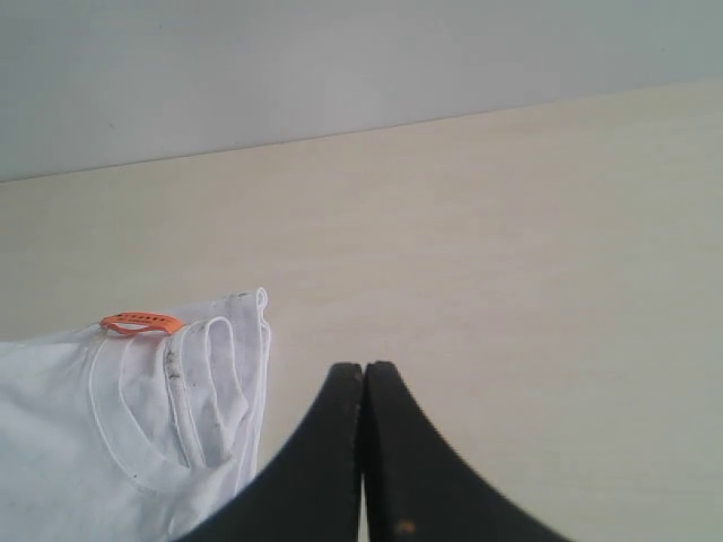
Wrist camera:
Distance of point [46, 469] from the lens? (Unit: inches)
Roughly 12.3 inches.
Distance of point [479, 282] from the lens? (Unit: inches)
Roughly 14.4 inches.
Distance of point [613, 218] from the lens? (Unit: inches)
Roughly 15.0 inches.
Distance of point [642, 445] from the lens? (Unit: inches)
Roughly 10.6 inches.
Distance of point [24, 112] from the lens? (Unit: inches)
Roughly 21.2 inches.
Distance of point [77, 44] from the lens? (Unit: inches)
Roughly 18.9 inches.
